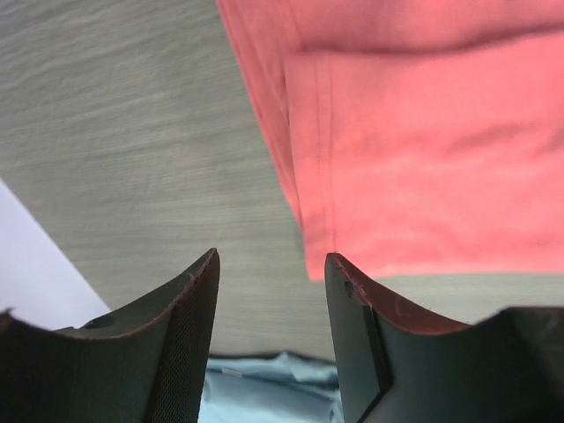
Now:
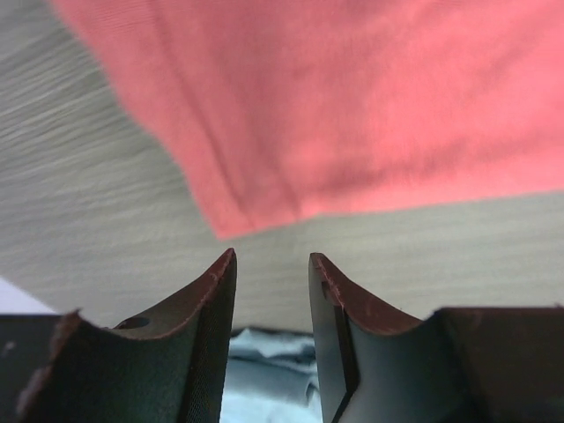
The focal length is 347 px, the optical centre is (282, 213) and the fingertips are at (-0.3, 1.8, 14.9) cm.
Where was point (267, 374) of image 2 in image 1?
[295, 397]
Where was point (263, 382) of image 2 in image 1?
[291, 403]
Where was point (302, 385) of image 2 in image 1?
[326, 409]
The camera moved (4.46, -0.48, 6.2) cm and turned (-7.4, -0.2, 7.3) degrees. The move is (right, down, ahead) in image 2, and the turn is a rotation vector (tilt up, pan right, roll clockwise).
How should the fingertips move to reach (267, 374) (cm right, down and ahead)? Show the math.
Match in image 1: (295, 397)
Lens distortion: small
Without the rotation = (295, 397) rotated by (7.4, 0.2, -7.3) degrees = (315, 340)
Disparity in x = 315 - 267 = 48 px
Pixels from centre = 315 - 282 = 33 px
Depth = (focal length * move right - pixels from centre * move ahead) / disparity = (347 * 4.46 - 33 * 6.2) / 48 = (1547.62 - 204.6) / 48 = 1343.02 / 48 = 28.0 cm
Right of the camera = (x - centre x) * depth / focal length = (267 - 282) * 28.0 / 347 = -1.2 cm
Down from the camera = (y - centre y) * depth / focal length = (374 - 213) * 28.0 / 347 = 13.0 cm
Offset = (right, down, depth) - fingertips = (-1.2, 13.0, 28.0) - (-0.3, 1.8, 14.9) = (-0.9, 11.2, 13.1) cm
Is that point where the fingertips would close? no
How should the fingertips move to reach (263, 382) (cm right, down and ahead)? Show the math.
Match in image 1: (291, 403)
Lens distortion: small
Without the rotation = (291, 403) rotated by (7.4, 0.2, -7.3) degrees = (312, 346)
Disparity in x = 312 - 263 = 49 px
Pixels from centre = 312 - 282 = 30 px
Depth = (focal length * move right - pixels from centre * move ahead) / disparity = (347 * 4.46 - 30 * 6.2) / 49 = (1547.62 - 186) / 49 = 1361.62 / 49 = 27.8 cm
Right of the camera = (x - centre x) * depth / focal length = (263 - 282) * 27.8 / 347 = -1.5 cm
Down from the camera = (y - centre y) * depth / focal length = (382 - 213) * 27.8 / 347 = 13.5 cm
Offset = (right, down, depth) - fingertips = (-1.5, 13.5, 27.8) - (-0.3, 1.8, 14.9) = (-1.2, 11.7, 12.9) cm
Is that point where the fingertips would close? no
